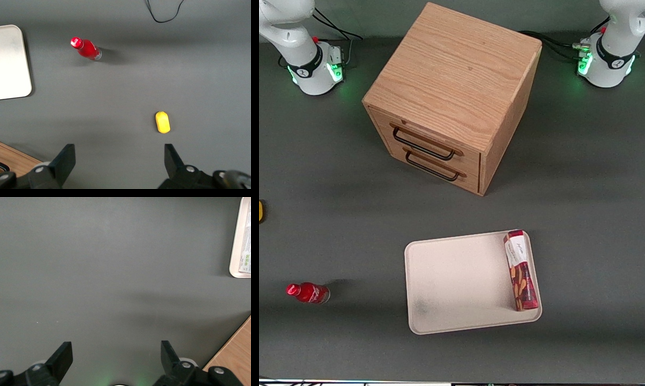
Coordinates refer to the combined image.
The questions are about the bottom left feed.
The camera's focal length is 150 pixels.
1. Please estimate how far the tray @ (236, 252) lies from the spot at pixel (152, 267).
10.9 in
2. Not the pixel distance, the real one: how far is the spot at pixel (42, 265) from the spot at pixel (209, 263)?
22.9 in
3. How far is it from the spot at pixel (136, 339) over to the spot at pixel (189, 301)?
9.7 in
